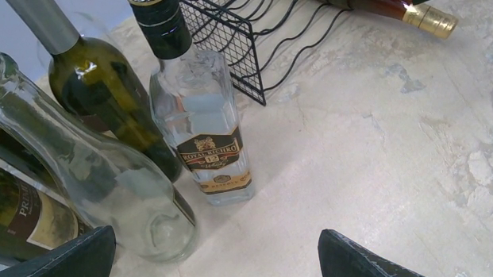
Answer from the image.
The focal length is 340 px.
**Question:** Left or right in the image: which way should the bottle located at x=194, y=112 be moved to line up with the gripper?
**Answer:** right

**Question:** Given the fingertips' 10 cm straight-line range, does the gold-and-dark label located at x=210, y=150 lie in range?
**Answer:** Nope

